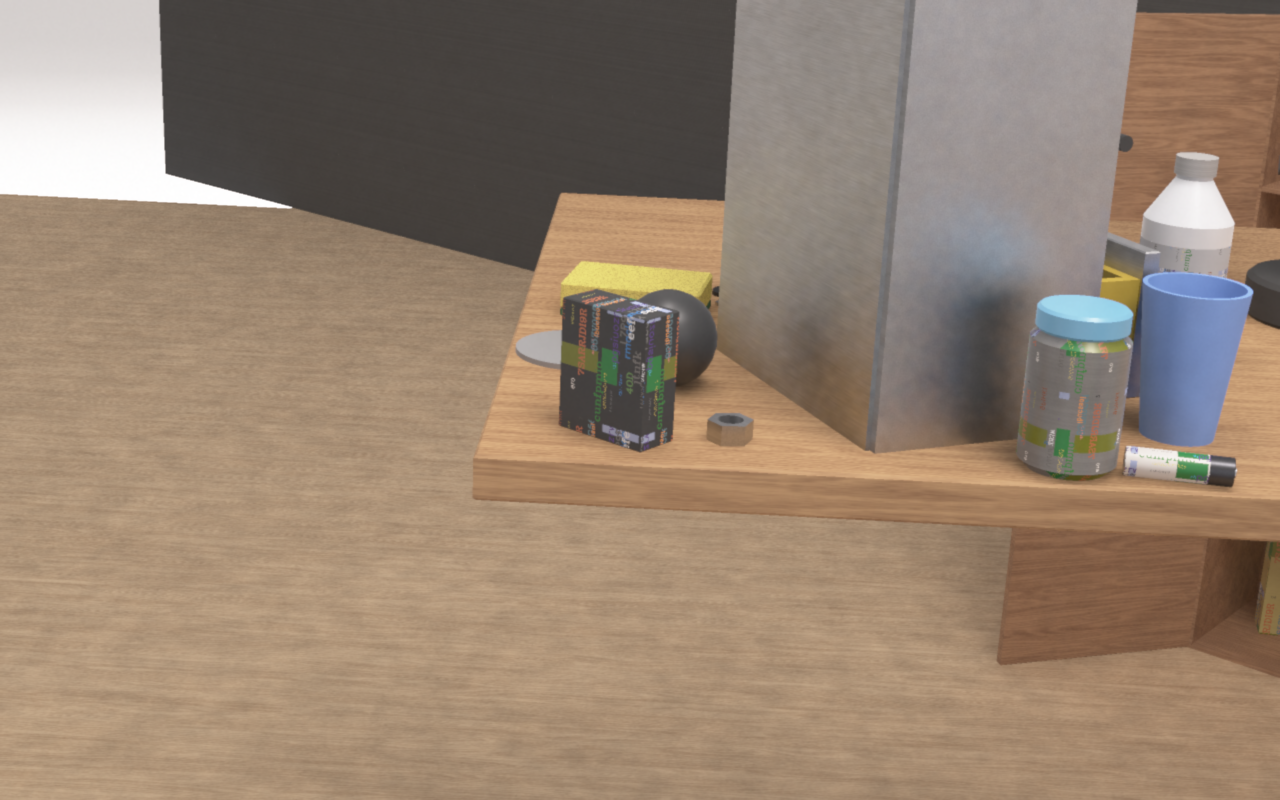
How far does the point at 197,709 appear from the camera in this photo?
8.910ft

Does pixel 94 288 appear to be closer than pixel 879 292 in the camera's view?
No

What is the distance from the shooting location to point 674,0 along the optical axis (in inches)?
185.84

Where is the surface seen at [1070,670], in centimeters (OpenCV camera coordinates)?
(69.5, 43.7, 297.0)

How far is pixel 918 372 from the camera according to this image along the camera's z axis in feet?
3.74

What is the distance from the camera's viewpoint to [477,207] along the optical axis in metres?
5.34

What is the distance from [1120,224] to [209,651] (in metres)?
1.68

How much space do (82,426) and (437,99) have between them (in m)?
1.86

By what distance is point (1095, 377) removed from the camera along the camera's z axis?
42.94 inches

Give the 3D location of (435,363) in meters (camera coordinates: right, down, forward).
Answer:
(-0.487, -0.087, 4.382)

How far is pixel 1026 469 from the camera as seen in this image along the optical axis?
3.717 ft

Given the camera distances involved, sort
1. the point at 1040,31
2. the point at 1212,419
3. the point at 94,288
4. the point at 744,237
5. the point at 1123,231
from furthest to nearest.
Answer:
the point at 94,288 → the point at 1123,231 → the point at 744,237 → the point at 1212,419 → the point at 1040,31

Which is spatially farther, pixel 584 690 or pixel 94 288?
pixel 94 288

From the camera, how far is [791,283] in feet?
4.03

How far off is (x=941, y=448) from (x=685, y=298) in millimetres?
201

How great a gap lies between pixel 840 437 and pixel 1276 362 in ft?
1.35

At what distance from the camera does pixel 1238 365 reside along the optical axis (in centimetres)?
136.9
